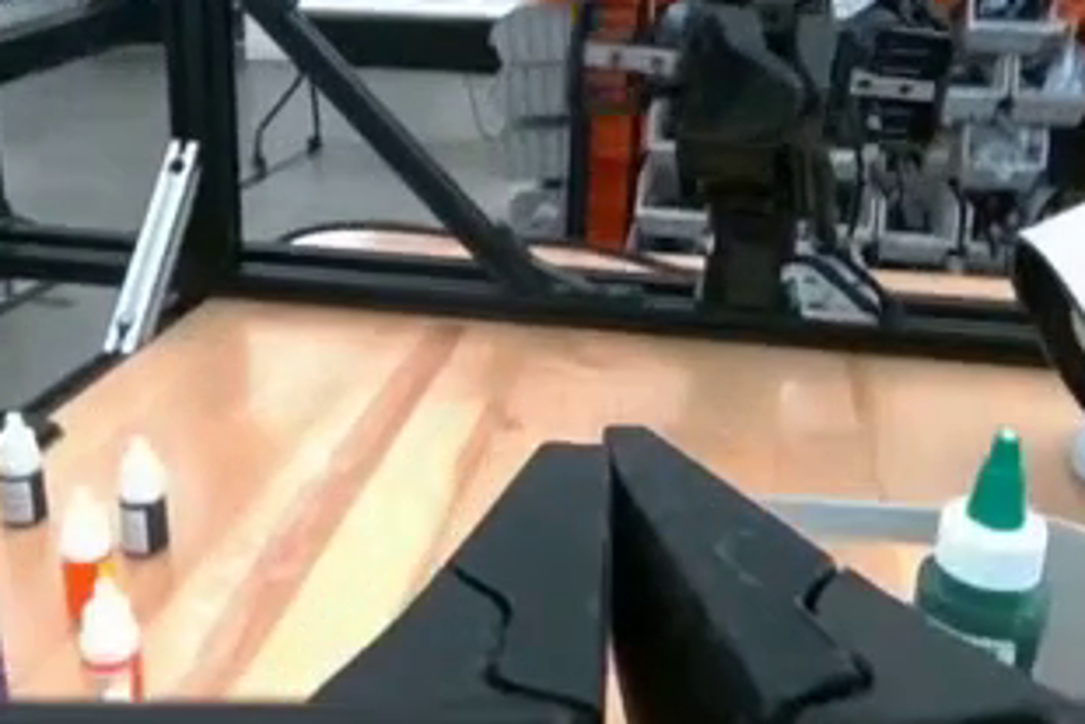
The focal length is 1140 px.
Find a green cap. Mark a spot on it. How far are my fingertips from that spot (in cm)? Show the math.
Where the fingertips would meet: at (600, 467), depth ≈ 10.9 cm
Green cap: at (995, 498), depth ≈ 30.2 cm
Forward = object depth − fingertip depth = 30.2 − 10.9 = 19.3 cm
Right of the fingertips ≈ 12.5 cm
Down from the fingertips ≈ 4.2 cm
Distance = √(forward² + right² + down²) = √(19.3² + 12.5² + 4.2²) = 23.4 cm
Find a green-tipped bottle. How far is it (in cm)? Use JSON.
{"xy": [981, 585], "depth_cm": 30.1}
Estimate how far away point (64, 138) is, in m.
3.811
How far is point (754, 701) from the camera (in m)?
0.063
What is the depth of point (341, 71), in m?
0.724
